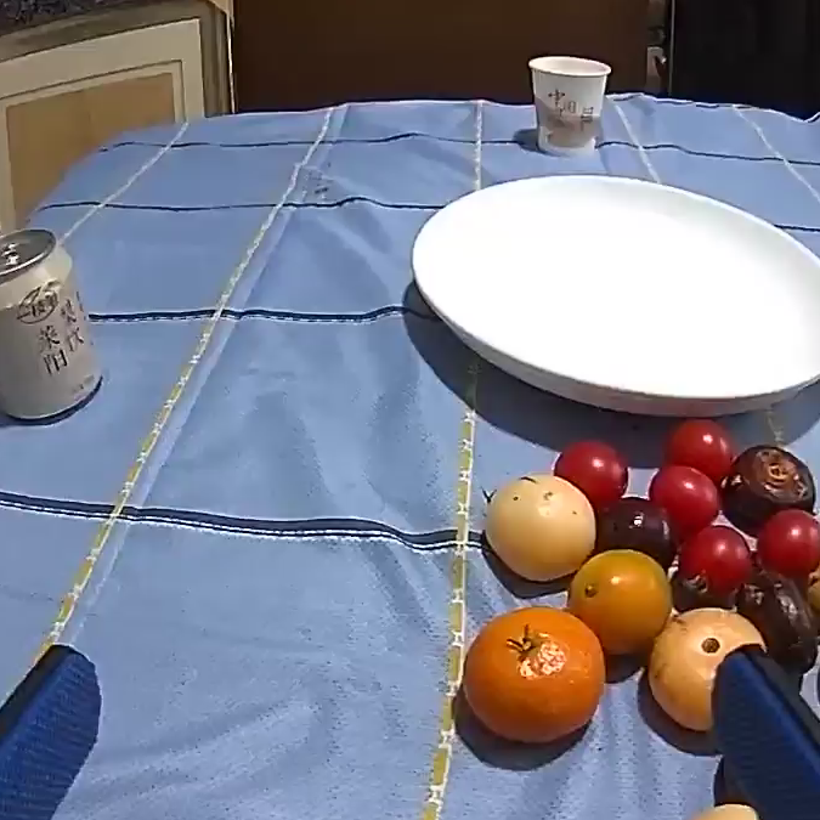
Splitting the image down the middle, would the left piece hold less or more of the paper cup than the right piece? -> less
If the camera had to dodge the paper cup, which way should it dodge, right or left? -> left
